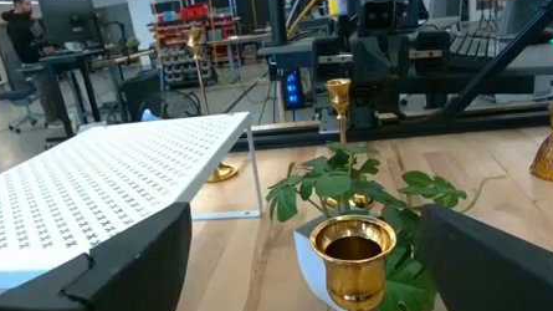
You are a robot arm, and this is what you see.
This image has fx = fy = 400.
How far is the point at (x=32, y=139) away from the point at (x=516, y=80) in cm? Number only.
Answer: 360.3
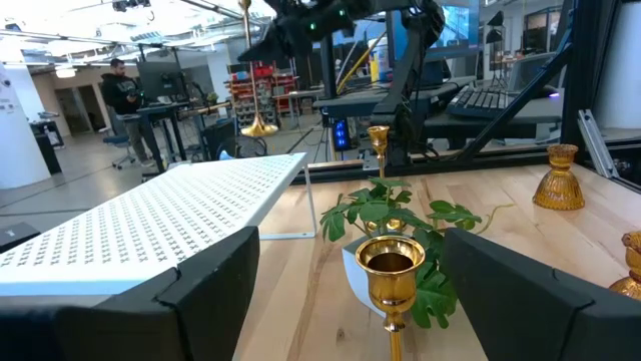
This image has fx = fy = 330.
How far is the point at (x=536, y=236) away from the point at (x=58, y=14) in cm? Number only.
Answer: 551.4
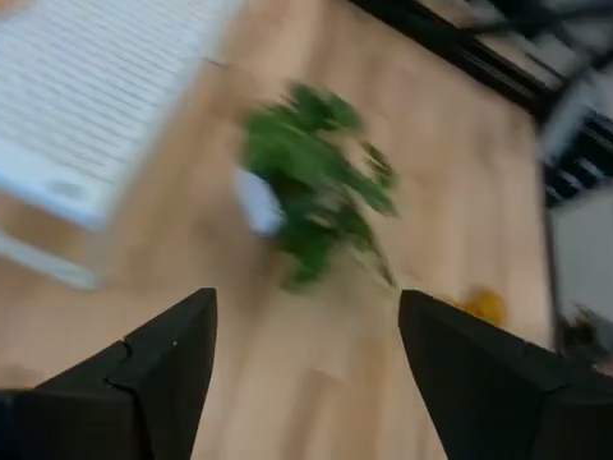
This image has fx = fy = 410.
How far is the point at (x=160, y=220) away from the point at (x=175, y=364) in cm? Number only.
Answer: 32.3
